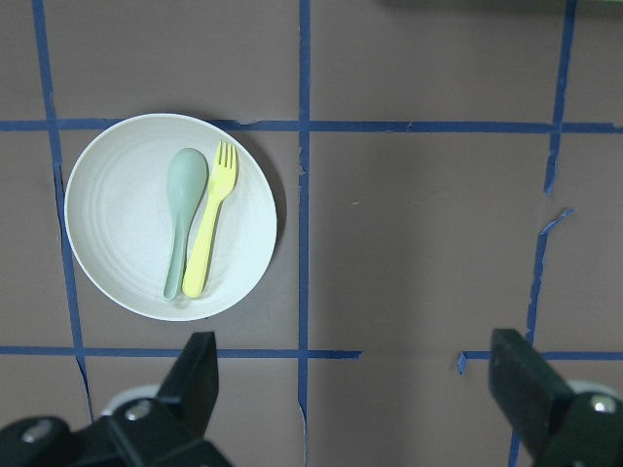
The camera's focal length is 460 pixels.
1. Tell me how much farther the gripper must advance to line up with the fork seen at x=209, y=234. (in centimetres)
28.2 cm.
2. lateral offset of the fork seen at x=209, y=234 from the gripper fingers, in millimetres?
Maybe 125 mm to the left.
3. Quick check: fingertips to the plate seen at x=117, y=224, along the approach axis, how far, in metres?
The plate seen at x=117, y=224: 0.287 m.
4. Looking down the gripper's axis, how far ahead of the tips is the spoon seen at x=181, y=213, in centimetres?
Around 27.9 cm forward.
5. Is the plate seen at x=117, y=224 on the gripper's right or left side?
The plate seen at x=117, y=224? left.
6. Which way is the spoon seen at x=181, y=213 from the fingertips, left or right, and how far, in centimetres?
15.0 cm to the left, more or less.
